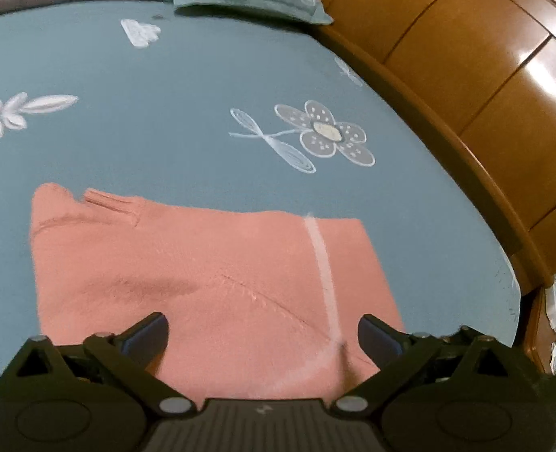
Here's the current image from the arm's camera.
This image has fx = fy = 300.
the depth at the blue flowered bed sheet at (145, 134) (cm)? around 26.6 cm
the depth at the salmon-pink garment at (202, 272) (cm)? around 16.0 cm
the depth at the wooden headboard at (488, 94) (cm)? around 47.5 cm
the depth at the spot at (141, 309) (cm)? around 13.2 cm
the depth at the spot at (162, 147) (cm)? around 26.7 cm
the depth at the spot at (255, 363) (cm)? around 13.9 cm
